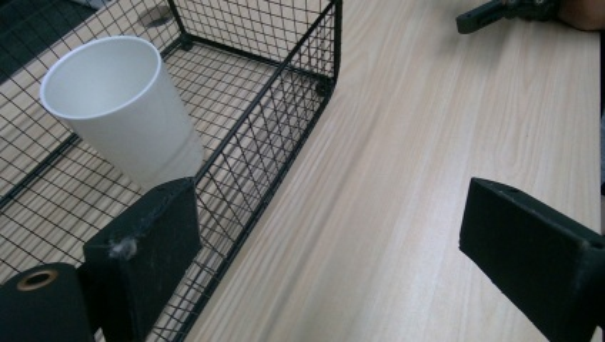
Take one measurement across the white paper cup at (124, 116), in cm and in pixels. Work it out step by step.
Actual size ~ 6.8 cm
Opposite edges: (97, 150), (166, 68)
Apparent size = sqrt((166 - 97)**2 + (150 - 68)**2) = 107 px
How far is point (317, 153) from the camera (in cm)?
28.5
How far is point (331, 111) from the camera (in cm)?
31.0
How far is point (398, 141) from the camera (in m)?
0.289
